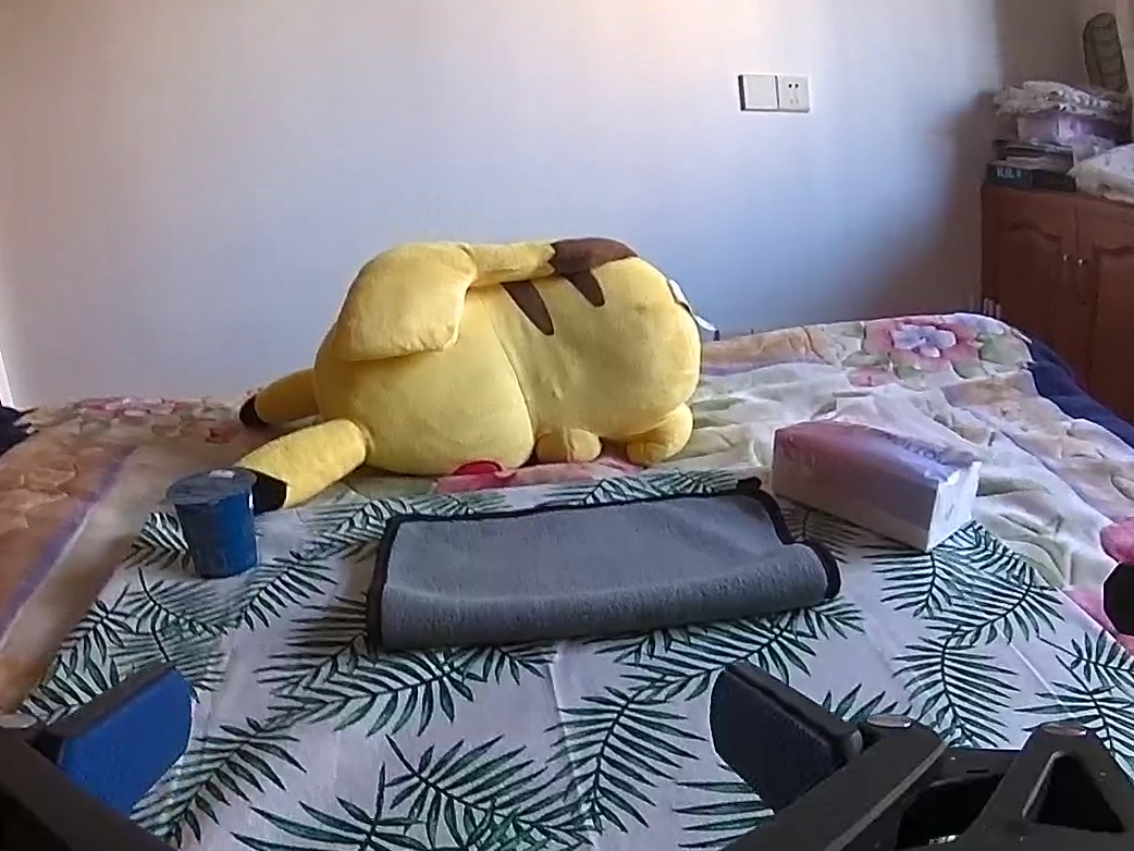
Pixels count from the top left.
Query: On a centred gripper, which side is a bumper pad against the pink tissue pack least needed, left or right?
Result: left
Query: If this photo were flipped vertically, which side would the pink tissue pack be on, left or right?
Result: right
